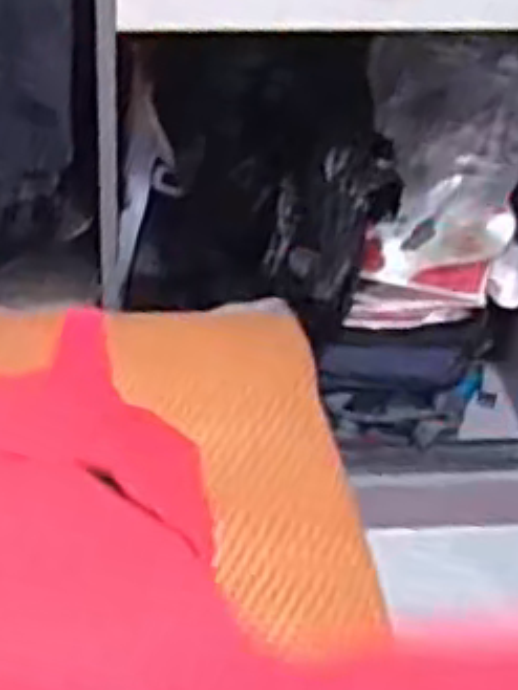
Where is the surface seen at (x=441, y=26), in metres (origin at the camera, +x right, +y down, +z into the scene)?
(0.176, -0.310, 1.173)

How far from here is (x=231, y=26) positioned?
1167 millimetres

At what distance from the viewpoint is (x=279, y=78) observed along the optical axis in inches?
53.36

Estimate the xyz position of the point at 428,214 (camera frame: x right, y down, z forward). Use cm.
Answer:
(19.9, -15.3, 141.2)

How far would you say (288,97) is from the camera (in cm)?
136.1

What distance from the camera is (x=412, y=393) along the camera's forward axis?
58.05 inches

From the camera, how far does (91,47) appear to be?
3.779ft

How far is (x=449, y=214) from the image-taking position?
141.3 cm

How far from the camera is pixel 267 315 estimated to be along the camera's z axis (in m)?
1.01

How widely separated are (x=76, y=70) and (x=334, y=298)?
1.208 feet

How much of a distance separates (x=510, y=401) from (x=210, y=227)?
444mm

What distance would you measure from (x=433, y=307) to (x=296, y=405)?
569mm

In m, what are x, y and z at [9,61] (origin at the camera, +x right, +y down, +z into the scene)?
(-0.248, -0.281, 1.160)

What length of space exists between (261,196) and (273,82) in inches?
5.27

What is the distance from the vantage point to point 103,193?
4.074 ft

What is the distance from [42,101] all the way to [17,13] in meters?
0.09

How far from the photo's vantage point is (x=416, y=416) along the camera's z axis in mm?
1468

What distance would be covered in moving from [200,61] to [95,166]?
26.1cm
